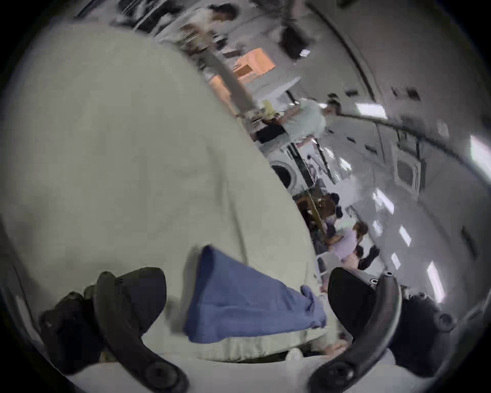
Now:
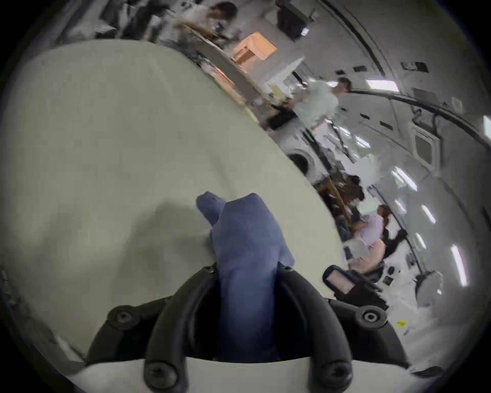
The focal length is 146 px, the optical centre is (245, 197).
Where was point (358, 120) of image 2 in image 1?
[344, 142]
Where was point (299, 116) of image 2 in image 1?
[287, 132]
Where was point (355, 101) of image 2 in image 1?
[343, 124]
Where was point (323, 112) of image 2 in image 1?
[310, 131]
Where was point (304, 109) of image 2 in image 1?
[292, 127]
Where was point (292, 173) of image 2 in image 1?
[274, 180]
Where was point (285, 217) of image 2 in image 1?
[266, 212]
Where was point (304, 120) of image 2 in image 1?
[291, 137]
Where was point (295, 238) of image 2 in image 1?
[274, 232]
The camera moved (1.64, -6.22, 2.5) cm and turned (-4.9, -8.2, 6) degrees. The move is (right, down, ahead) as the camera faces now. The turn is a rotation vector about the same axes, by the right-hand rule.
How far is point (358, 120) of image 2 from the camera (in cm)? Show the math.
In image 1: (344, 142)
Lens distortion: too large to triangulate
Estimated depth ≈ 587.4 cm
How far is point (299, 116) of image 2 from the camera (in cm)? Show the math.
In image 1: (287, 132)
Lens distortion: too large to triangulate
Estimated depth ≈ 154.9 cm
